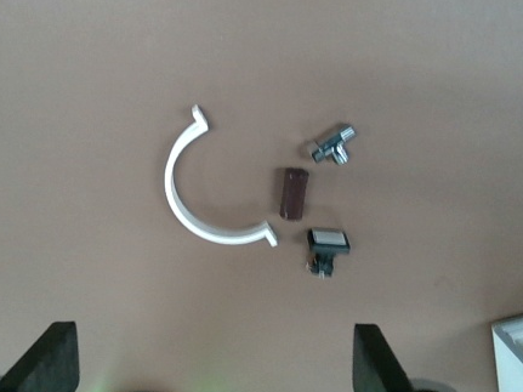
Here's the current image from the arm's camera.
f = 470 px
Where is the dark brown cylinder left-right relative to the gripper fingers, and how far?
Right: 2.7 in
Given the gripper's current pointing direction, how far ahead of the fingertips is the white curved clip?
16.9 in
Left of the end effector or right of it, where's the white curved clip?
Left
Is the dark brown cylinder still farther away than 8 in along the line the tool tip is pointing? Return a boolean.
True
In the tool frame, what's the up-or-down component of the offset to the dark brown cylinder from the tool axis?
Up: 0.3 in
